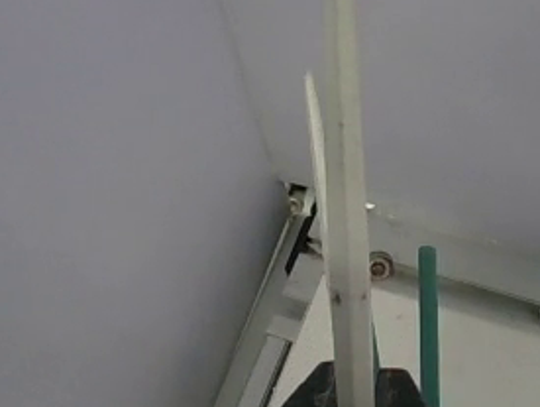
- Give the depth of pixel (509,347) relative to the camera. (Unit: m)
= 0.285
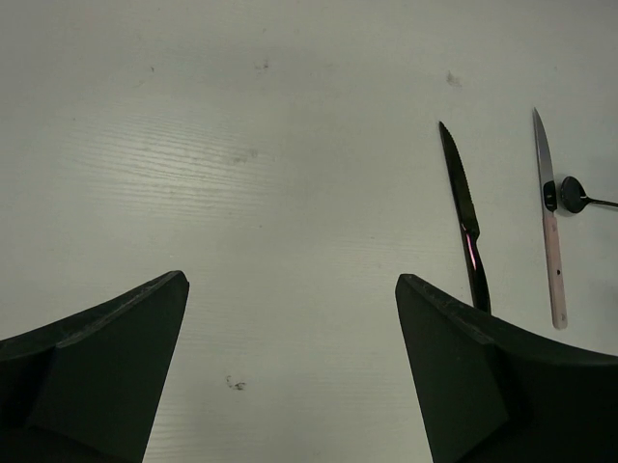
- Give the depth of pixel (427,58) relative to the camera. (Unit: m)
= 0.377
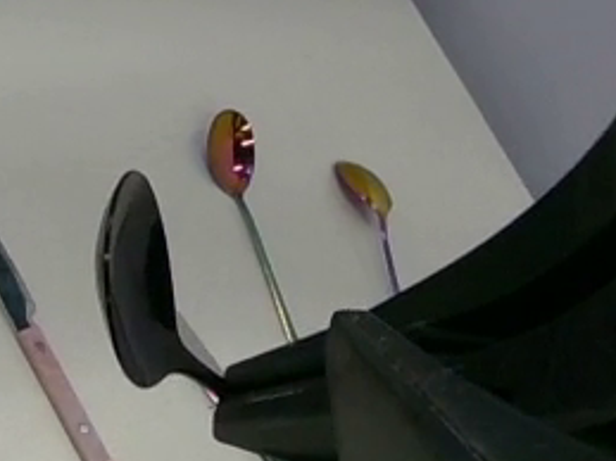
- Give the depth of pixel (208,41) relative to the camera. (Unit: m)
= 0.655
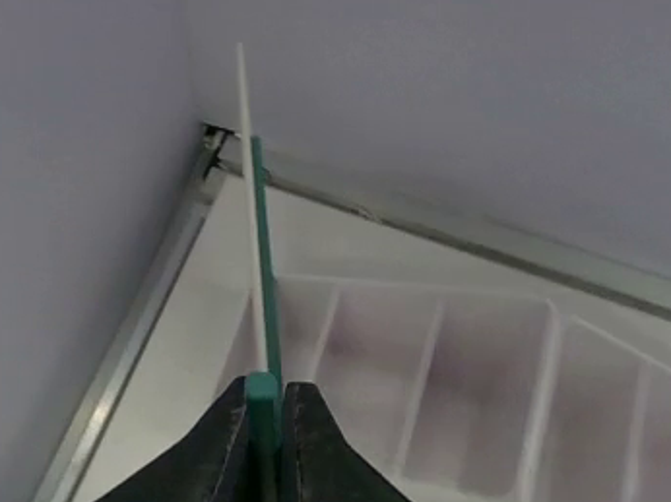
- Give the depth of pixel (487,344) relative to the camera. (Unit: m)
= 0.388
